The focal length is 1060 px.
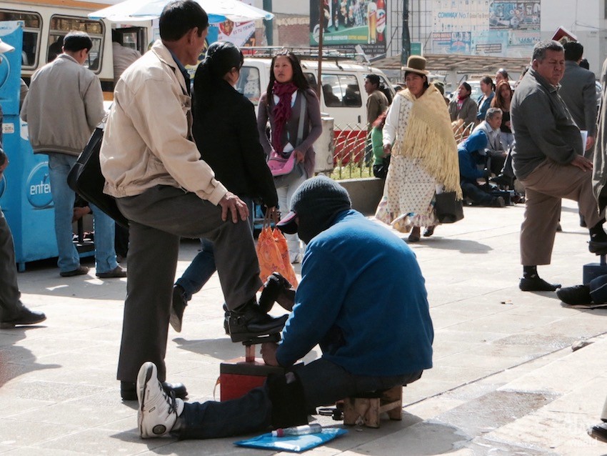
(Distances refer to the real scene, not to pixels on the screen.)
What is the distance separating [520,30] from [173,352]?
65855 mm

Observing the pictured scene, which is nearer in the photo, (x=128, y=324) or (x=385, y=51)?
(x=128, y=324)

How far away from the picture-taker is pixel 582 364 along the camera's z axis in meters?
5.49

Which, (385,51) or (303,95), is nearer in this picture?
(303,95)

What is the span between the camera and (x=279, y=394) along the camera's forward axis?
4371 mm

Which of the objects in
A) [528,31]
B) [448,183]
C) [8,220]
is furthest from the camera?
[528,31]

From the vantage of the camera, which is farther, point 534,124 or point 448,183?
point 448,183

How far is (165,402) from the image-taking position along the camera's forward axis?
171 inches

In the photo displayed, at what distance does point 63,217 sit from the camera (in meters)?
8.84

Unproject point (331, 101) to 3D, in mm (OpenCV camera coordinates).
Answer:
(524, -2355, 19719)

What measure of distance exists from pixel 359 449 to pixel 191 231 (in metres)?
1.30

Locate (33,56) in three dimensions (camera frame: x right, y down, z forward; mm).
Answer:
(-3216, -2043, 12625)

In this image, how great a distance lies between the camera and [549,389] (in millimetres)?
5109

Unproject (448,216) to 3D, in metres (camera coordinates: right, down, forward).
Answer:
(1.49, -0.12, 10.87)

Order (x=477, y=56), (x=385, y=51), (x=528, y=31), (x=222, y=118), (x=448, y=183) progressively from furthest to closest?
(x=528, y=31), (x=385, y=51), (x=477, y=56), (x=448, y=183), (x=222, y=118)

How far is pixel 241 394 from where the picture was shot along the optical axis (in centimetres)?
465

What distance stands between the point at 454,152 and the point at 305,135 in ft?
7.99

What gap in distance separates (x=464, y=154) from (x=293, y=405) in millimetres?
10403

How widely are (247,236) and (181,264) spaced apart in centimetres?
481

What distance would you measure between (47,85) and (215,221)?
180 inches

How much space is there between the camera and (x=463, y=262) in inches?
380

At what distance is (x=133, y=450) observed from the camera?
4242mm

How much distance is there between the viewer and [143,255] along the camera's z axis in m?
4.95
